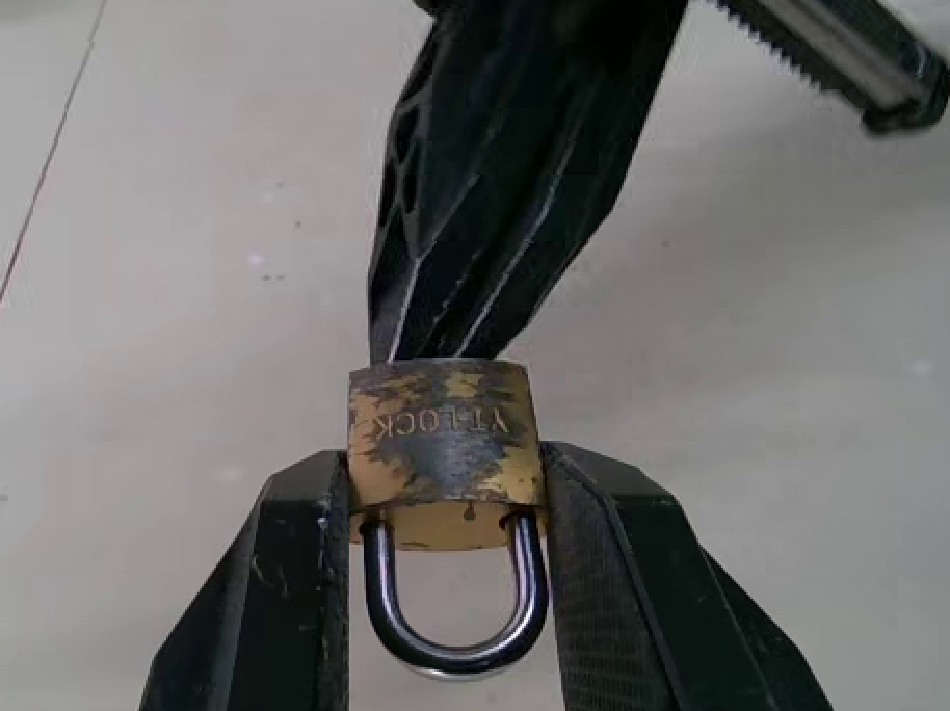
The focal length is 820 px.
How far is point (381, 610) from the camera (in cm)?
8.9
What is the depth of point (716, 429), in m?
0.208
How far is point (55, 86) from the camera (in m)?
0.405
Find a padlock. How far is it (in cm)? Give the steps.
Position in the image: (441, 429)
Edge pixels: (441, 361), (453, 677)
Size in pixels = √((453 - 441)² + (677 - 361)²) = 316 px
Physical size ≈ 3.6 cm
Depth = focal length · physical size / size in pixels = 820 · 3.6 / 316 = 9.3 cm
